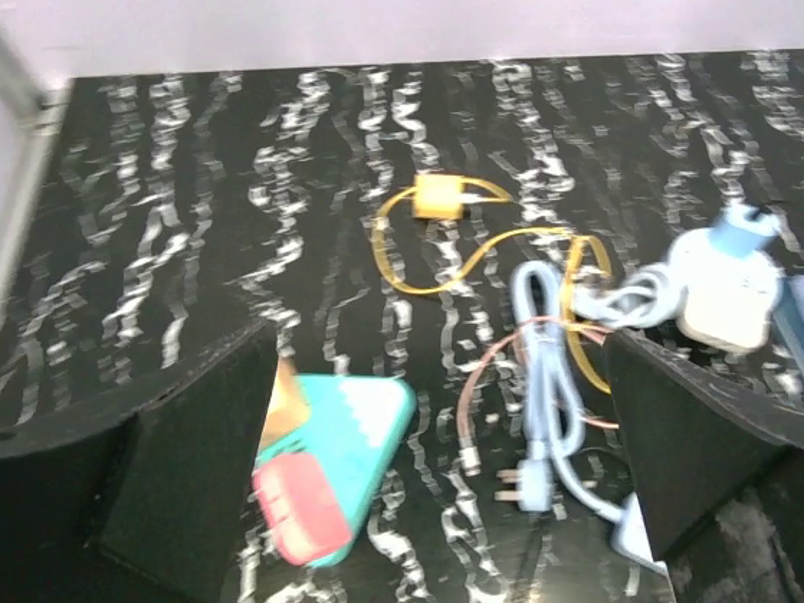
How much do the fingers need to go left or right to get in line with the white power strip at pixel (630, 538)? Right 12.8 centimetres
Forward distance along the gripper's pointing direction, fingertips to the white power strip at pixel (630, 538)? Approx. 2.7 centimetres
